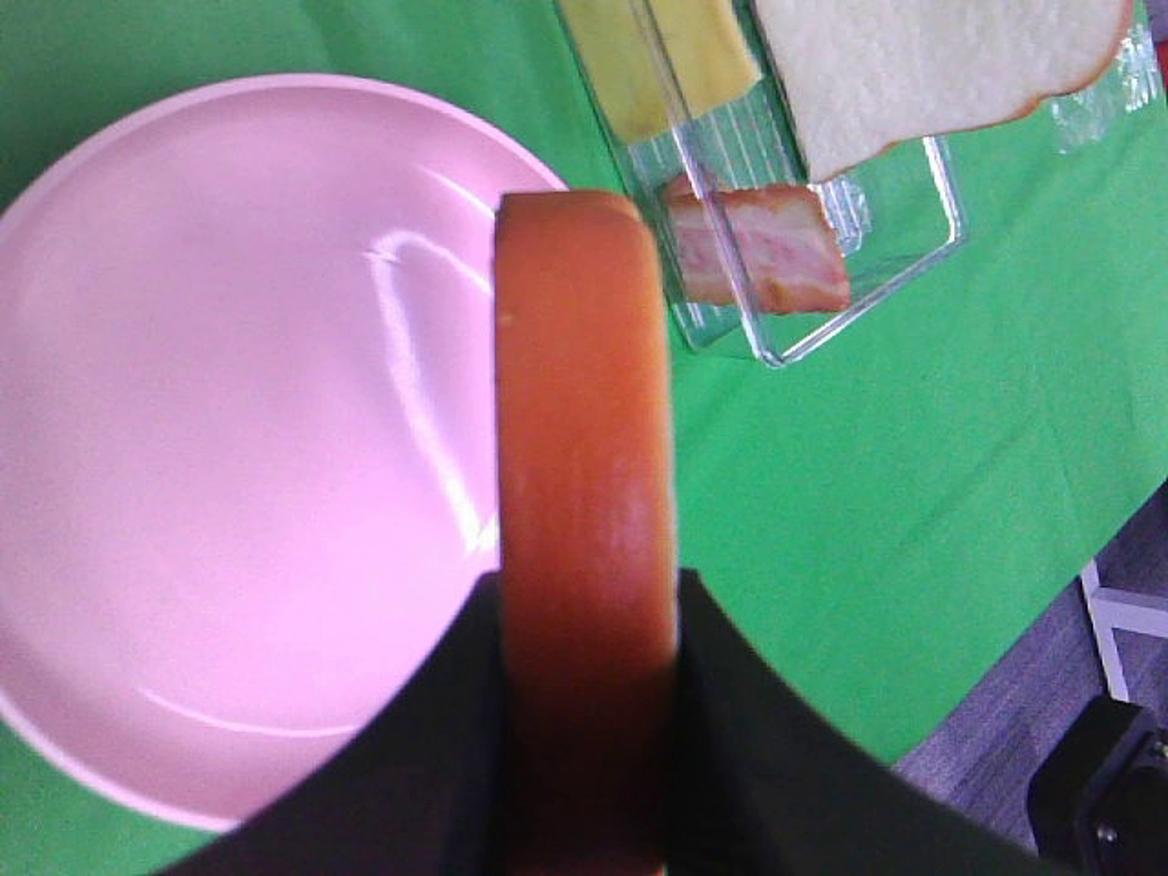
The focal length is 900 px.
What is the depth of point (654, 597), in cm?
9.0
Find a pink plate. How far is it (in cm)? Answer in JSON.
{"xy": [249, 528], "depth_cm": 25.5}
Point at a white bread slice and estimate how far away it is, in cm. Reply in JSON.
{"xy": [878, 73], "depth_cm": 35.7}
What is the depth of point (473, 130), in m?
0.27
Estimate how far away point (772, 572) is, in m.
0.39
